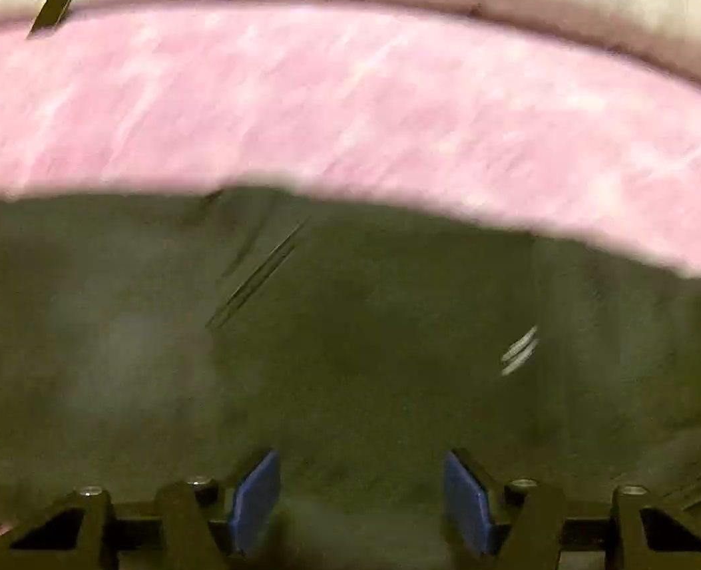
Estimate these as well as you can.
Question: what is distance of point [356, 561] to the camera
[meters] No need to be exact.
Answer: 0.16 meters

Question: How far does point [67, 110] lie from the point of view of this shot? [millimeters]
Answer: 435 millimeters

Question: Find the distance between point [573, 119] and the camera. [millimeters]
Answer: 453 millimeters

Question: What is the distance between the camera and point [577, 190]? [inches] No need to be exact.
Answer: 14 inches

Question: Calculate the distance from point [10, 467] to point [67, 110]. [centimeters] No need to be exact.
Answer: 39 centimeters

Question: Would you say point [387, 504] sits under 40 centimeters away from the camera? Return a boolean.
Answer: true

